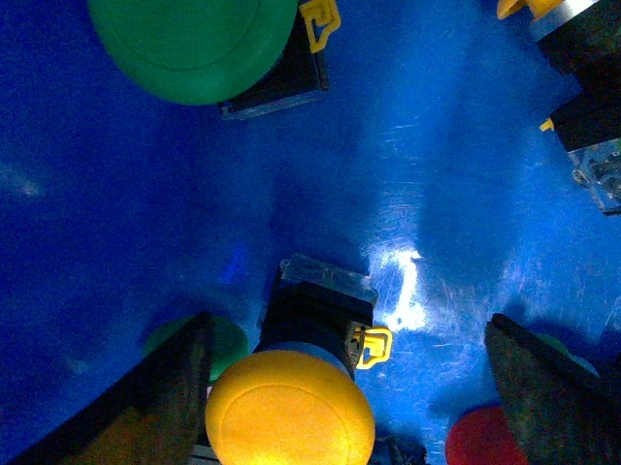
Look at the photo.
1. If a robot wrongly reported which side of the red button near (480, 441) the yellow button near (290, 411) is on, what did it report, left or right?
right
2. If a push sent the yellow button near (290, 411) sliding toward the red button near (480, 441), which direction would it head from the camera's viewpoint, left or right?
right
